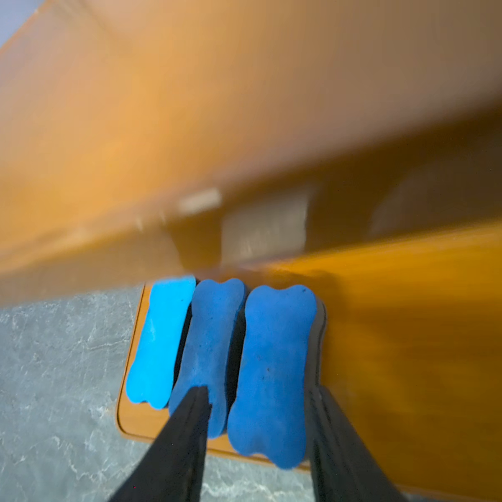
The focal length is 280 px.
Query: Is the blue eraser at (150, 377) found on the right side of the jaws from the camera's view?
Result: no
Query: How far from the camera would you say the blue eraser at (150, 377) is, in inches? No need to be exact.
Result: 6 in
